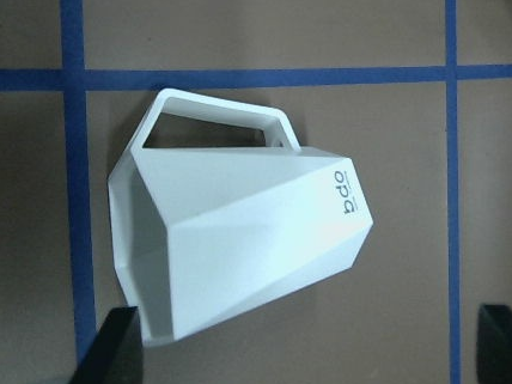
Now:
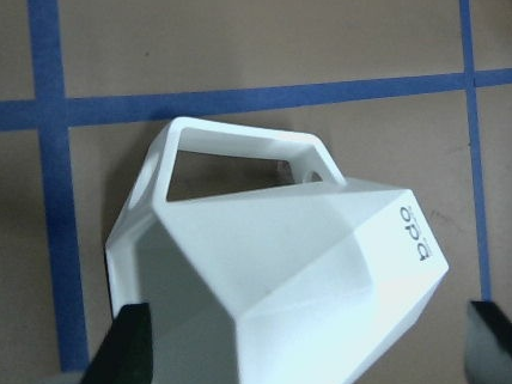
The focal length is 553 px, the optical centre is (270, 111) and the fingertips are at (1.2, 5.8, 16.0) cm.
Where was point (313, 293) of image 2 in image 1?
[236, 221]
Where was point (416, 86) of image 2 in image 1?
[394, 76]
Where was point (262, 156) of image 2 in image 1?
[238, 124]
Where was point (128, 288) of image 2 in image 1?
[123, 212]
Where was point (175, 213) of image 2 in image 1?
[145, 156]
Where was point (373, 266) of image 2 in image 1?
[299, 210]
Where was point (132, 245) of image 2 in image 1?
[127, 182]
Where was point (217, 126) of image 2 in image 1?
[196, 97]
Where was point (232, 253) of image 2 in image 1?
[179, 186]
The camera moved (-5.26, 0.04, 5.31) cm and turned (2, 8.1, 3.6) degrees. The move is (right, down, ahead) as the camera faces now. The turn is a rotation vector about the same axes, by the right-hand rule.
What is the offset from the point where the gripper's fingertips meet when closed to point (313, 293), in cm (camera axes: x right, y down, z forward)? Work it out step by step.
Same point in image 1: (236, 221)
Lens distortion: small
Without the rotation = (236, 221) rotated by (-2, -8.1, -3.6) degrees = (164, 248)
Disparity in x = 164 - 313 = -149 px
Pixels from centre = 164 - 270 = -106 px
Depth = (focal length * move right - pixels from centre * move ahead) / disparity = (553 * (-5.26) - (-106) * 5.31) / (-149) = (-2908.78 - (-562.86)) / (-149) = -2345.92 / (-149) = 15.7 cm
Right of the camera = (x - centre x) * depth / focal length = (313 - 270) * 15.7 / 553 = 1.2 cm
Down from the camera = (y - centre y) * depth / focal length = (293 - 111) * 15.7 / 553 = 5.2 cm
Offset = (right, down, depth) - fingertips = (1.2, 5.2, 15.7) - (1.2, 5.8, 16.0) = (0.0, -0.6, -0.3) cm
Between the fingers? yes
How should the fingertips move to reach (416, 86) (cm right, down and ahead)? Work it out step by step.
Same point in image 1: (394, 76)
Lens distortion: small
Without the rotation = (394, 76) rotated by (-2, -8.1, -3.6) degrees = (312, 91)
Disparity in x = 312 - 416 = -104 px
Pixels from centre = 312 - 270 = 42 px
Depth = (focal length * move right - pixels from centre * move ahead) / disparity = (553 * (-5.26) - 42 * 5.31) / (-104) = (-2908.78 - 223.02) / (-104) = -3131.8 / (-104) = 30.1 cm
Right of the camera = (x - centre x) * depth / focal length = (416 - 270) * 30.1 / 553 = 7.9 cm
Down from the camera = (y - centre y) * depth / focal length = (86 - 111) * 30.1 / 553 = -1.4 cm
Offset = (right, down, depth) - fingertips = (7.9, -1.4, 30.1) - (1.2, 5.8, 16.0) = (6.7, -7.2, 14.1) cm
Between the fingers? no
